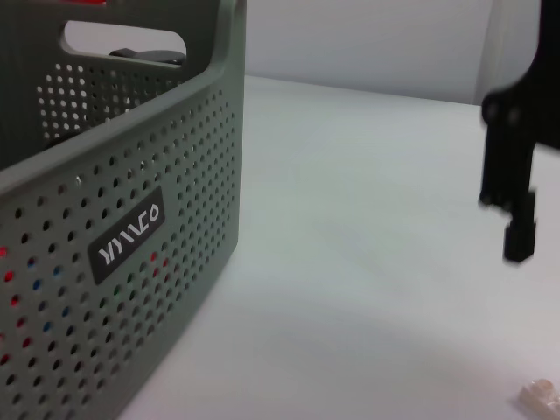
- Depth order question: does the point at [416, 194] come after the table at [350, 262] going away from the camera? Answer yes or no.
- yes
- which is nearer, the bin at [132, 219] or the point at [155, 343]
- the bin at [132, 219]
- Estimate the distance between the camera and the point at [76, 310].
- 0.22 metres
